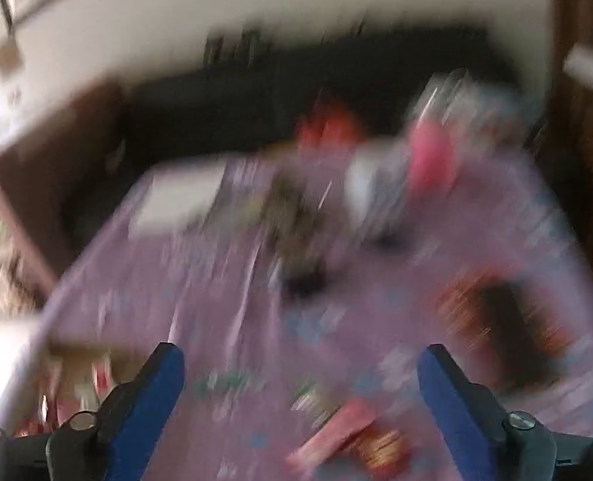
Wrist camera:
<question>Tell me the distance between the camera and the point at x=515, y=142. Roughly is fine.</question>
<answer>99 centimetres</answer>
<question>Compare the point at x=290, y=459 with the point at x=123, y=99: which one is closer to the camera?</question>
<answer>The point at x=290, y=459</answer>
<question>Is the pink packet at x=334, y=436 at a shallower depth than the point at x=517, y=96?</question>
<answer>Yes</answer>
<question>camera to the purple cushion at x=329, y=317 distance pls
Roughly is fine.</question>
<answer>No purple cushion in view, so I can't say.</answer>
